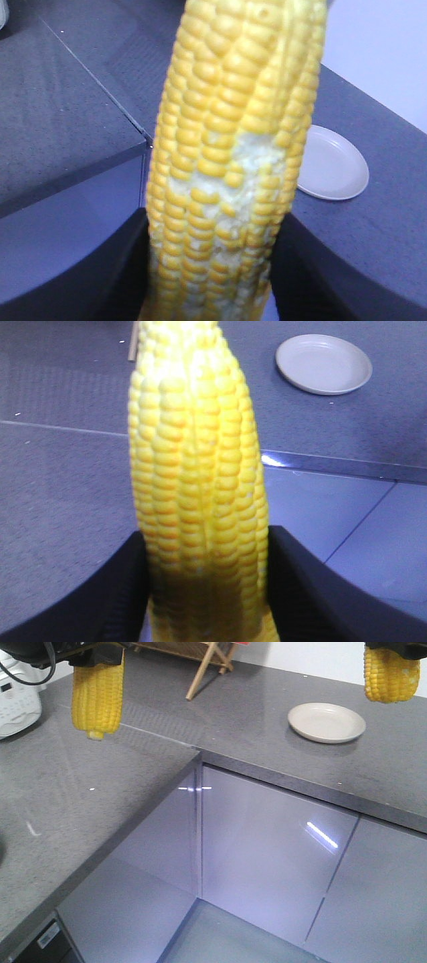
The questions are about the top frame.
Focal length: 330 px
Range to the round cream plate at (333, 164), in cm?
67 cm.
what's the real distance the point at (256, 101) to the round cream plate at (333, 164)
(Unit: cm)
63 cm.
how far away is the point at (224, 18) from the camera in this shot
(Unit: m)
0.08 m.
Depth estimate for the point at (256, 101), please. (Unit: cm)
8 cm.
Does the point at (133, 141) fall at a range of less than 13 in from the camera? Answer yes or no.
No.
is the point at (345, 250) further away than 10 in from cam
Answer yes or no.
Yes.
